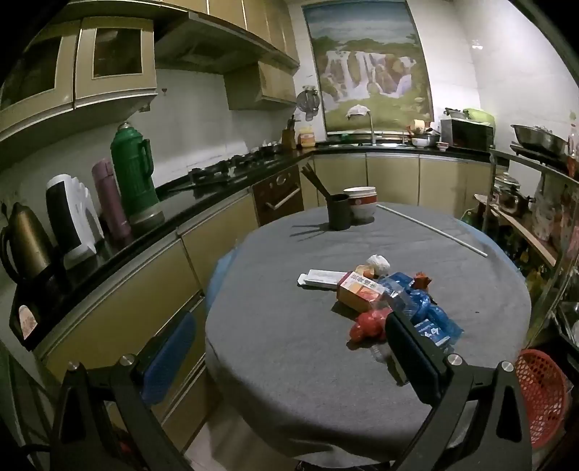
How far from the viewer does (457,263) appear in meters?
0.46

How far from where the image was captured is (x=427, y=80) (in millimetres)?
1385

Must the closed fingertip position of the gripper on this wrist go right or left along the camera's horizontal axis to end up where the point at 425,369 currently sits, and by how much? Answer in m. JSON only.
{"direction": "right", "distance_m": 0.053}

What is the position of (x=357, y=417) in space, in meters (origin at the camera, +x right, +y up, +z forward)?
(0.092, -0.227, 0.225)

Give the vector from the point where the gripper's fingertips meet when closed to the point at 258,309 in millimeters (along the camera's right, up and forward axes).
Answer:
(-64, -91, 316)

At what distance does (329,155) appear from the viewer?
1660mm

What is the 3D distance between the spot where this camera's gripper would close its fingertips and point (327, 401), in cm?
22.6

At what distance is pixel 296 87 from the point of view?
1.89 meters

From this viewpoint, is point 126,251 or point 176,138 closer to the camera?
point 126,251

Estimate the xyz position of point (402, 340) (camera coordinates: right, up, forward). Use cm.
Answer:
(5.3, -4.3, 8.8)

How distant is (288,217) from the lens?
0.89 m

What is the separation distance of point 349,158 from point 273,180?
2.704 ft

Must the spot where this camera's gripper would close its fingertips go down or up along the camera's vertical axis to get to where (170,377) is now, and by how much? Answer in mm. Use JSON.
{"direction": "down", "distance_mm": 22}

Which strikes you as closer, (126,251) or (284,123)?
(126,251)

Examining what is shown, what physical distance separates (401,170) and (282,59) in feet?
4.78

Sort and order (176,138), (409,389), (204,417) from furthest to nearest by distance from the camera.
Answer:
(176,138)
(204,417)
(409,389)

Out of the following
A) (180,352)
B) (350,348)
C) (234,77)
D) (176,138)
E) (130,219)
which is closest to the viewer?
(180,352)

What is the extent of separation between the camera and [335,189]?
5.807 feet

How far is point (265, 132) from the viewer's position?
204.4 cm

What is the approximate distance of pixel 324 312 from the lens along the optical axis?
1.357ft

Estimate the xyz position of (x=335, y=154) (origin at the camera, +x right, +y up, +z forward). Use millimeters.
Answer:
(368, 751, 1639)

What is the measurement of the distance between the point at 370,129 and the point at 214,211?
73.16 inches

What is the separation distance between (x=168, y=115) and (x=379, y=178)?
156.0cm

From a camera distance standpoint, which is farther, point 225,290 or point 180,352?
point 225,290

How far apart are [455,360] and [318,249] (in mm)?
571

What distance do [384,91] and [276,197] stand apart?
5.589 feet

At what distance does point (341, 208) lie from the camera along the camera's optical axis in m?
0.69
